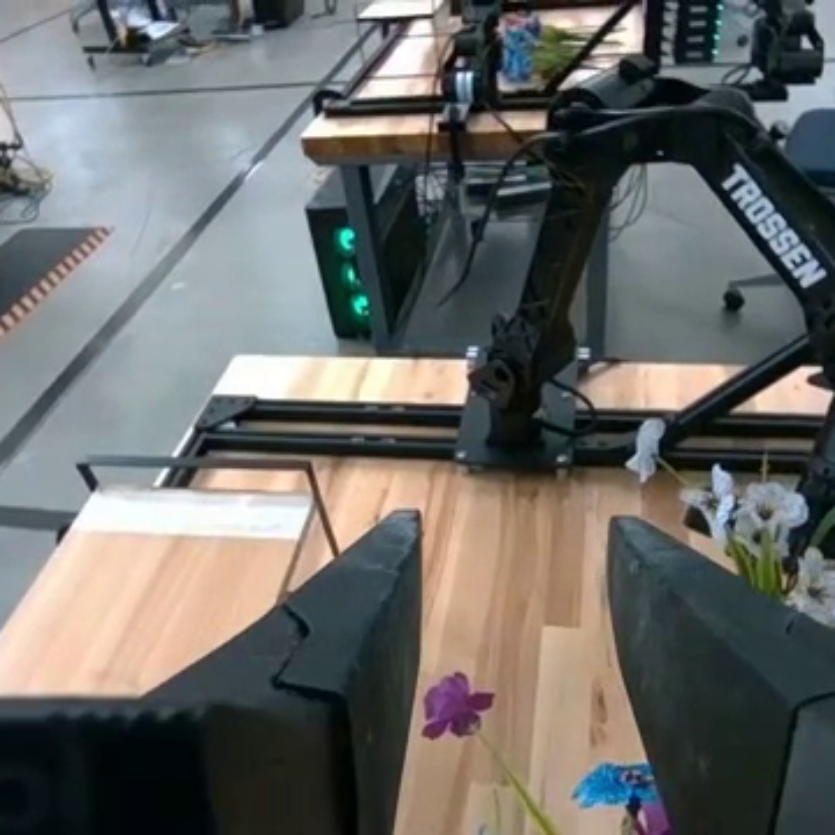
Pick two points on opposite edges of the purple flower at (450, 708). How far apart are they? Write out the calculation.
True span ≈ 2.7 cm
Endpoints: (428, 695), (477, 725)
Span in pixels = sqrt((477 - 428)^2 + (725 - 695)^2) = 57 px
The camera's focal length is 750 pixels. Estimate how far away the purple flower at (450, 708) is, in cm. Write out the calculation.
Distance = focal length * true span / span in pixels = 750 * 2.7 / 57 = 35.5 cm
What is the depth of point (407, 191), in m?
2.291
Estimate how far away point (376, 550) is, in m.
0.093
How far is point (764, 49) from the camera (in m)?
1.476
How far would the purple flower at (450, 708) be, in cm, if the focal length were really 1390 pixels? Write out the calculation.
Distance = focal length * true span / span in pixels = 1390 * 2.7 / 57 = 65.8 cm
